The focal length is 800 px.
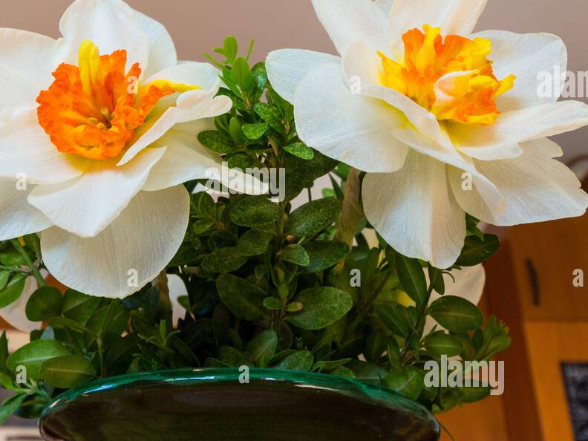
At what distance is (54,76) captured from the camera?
12.9 inches

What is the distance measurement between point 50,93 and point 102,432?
147 millimetres

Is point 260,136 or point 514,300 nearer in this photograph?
point 260,136

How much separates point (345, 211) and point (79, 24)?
15 centimetres

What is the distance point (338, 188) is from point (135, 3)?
242cm

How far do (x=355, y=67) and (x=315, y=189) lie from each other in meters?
1.90

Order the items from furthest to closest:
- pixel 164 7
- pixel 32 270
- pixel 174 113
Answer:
1. pixel 164 7
2. pixel 32 270
3. pixel 174 113

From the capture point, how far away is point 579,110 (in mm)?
320

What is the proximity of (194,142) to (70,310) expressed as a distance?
104 mm

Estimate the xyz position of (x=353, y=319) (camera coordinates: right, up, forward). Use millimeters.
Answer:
(31, -51, 413)

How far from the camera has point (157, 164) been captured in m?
0.32

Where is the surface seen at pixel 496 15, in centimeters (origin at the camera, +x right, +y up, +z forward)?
(70, 71, 282)

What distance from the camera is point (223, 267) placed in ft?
1.20

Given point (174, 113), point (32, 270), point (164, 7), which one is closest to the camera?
point (174, 113)

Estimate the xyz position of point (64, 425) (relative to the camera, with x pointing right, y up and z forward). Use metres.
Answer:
(-0.10, -0.09, 0.35)

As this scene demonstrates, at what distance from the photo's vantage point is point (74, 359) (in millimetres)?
360

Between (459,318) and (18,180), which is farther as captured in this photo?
(459,318)

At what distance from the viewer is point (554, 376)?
9.24 ft

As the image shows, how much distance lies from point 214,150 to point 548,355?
8.91 ft

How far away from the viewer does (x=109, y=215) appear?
0.29 meters

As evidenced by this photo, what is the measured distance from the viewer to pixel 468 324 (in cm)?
40

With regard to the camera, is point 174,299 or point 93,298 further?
point 174,299

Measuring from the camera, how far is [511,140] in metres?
0.32
